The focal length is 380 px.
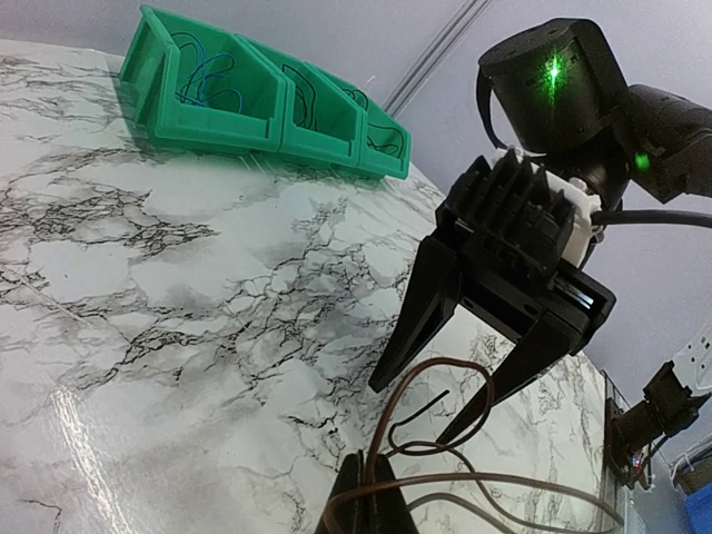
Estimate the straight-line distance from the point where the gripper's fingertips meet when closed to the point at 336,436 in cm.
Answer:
9.9

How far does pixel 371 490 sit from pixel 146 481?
0.328ft

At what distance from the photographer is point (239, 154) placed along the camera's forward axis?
0.331 m

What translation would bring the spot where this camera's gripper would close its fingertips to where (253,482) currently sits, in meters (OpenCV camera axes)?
(-0.049, 0.037, 0.048)

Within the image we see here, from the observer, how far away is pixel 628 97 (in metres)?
0.157

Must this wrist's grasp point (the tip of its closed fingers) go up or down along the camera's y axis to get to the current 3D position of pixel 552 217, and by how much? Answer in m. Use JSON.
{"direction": "up", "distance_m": 0.077}

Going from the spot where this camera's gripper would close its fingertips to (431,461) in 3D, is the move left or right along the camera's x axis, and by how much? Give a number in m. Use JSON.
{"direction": "right", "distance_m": 0.041}

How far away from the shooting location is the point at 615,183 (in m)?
0.178

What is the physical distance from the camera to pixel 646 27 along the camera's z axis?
47.8 cm

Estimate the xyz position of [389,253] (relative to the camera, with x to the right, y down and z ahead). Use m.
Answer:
(0.027, -0.022, 0.379)

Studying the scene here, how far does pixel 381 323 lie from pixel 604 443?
1.195 feet

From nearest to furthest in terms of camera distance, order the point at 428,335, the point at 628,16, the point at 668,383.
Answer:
the point at 428,335, the point at 668,383, the point at 628,16

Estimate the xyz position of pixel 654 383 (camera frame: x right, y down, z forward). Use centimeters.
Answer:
(39.7, 14.8, 39.1)

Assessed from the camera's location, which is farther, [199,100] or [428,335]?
[199,100]

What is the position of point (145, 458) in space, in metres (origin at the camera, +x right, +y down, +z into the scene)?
(-0.086, 0.073, 0.119)

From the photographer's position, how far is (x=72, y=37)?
0.292m

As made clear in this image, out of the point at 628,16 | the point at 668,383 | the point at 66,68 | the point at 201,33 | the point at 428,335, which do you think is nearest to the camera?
the point at 428,335

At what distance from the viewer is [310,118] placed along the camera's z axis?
43.9cm

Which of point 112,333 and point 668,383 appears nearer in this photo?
point 112,333

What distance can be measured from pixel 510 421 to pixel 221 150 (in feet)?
1.154

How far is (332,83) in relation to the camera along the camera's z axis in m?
0.429

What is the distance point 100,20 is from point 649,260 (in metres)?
0.920

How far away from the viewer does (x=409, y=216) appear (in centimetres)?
49.5

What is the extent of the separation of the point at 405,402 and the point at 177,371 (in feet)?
0.474

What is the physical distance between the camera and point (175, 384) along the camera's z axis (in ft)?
0.495

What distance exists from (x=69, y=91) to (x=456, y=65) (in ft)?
2.427
